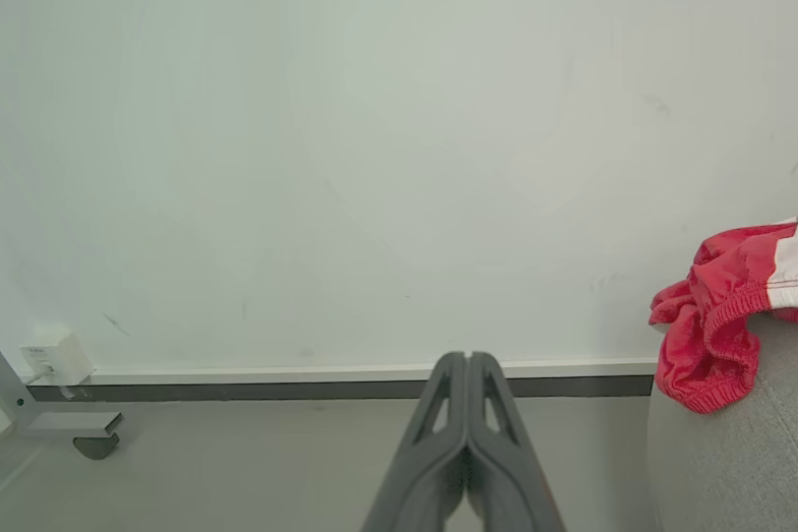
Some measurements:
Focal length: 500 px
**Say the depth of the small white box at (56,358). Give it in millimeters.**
roughly 892 mm

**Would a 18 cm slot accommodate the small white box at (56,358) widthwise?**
yes

